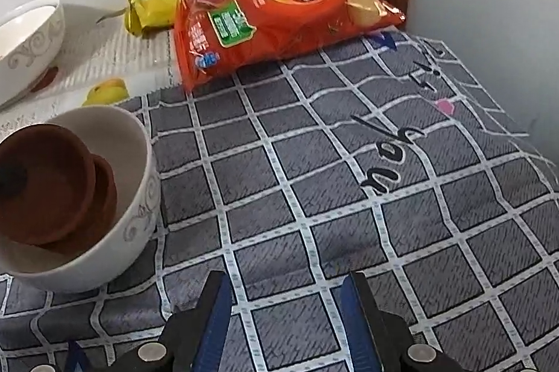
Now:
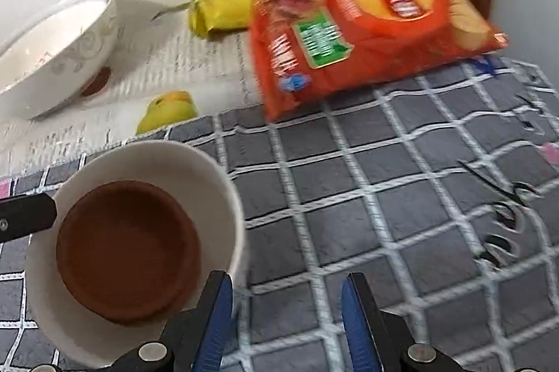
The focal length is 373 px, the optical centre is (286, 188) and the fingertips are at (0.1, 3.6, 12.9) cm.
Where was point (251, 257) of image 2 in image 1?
[167, 201]
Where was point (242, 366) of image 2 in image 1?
[156, 287]
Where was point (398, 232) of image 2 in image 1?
[292, 172]
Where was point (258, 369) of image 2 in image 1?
[168, 286]
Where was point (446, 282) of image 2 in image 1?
[332, 205]
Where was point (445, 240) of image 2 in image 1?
[333, 174]
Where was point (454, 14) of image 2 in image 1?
out of view
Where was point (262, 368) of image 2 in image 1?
[172, 285]
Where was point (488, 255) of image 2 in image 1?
[372, 182]
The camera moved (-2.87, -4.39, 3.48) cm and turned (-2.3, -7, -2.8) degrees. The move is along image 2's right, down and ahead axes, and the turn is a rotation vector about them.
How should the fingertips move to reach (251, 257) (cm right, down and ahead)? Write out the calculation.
Same point in image 1: (167, 201)
Lens distortion: small
With the camera's turn undone = (167, 201) rotated by (2.3, 7, 2.8) degrees = (215, 181)
Shift in y = 181 − 257 = -76 px
Pixels from centre = 181 − 188 = -7 px
Depth = (focal length × move down − pixels from centre × move ahead) ÷ shift = (373 × (-4.39) − (-7) × 3.48) ÷ (-76) = (-1637.47 − (-24.36)) ÷ (-76) = -1613.11 ÷ (-76) = 21.2 cm
Right of the camera = (x − centre x) × depth ÷ focal length = (251 − 286) × 21.2 ÷ 373 = -2.0 cm
Down from the camera = (y − centre y) × depth ÷ focal length = (257 − 188) × 21.2 ÷ 373 = 3.9 cm
From the fingertips = (right, down, depth) − fingertips = (-2.0, 3.9, 21.2) − (0.1, 3.6, 12.9) = (-2.1, 0.3, 8.3) cm
Between the fingers? no
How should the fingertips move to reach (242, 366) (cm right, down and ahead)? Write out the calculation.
Same point in image 1: (156, 287)
Lens distortion: too large to triangulate
Depth ≈ 16.7 cm
Right of the camera ≈ -2.2 cm
Down from the camera ≈ 8.8 cm
From the fingertips = (right, down, depth) − fingertips = (-2.2, 8.8, 16.7) − (0.1, 3.6, 12.9) = (-2.3, 5.2, 3.8) cm
Between the fingers? no
